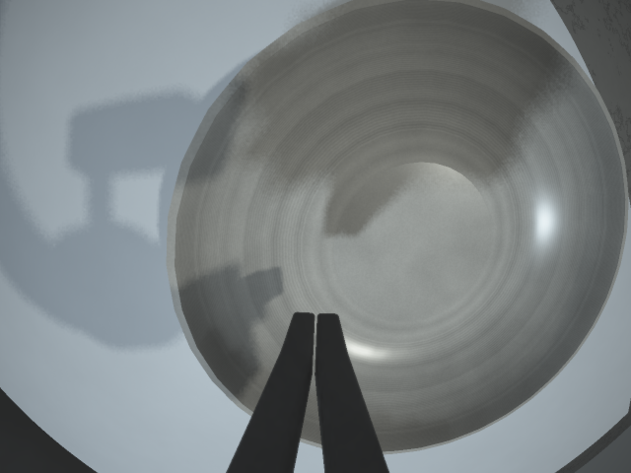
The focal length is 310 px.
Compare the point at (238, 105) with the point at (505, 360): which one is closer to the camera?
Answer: the point at (238, 105)
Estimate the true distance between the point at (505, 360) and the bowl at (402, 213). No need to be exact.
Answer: 101mm
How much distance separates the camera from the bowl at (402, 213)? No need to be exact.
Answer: 131mm
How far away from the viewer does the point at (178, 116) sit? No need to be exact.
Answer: 120mm
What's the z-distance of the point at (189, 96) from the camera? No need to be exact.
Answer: 117mm
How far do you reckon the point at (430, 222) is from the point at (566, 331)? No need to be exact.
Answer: 97mm
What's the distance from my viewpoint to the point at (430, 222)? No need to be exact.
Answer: 133mm
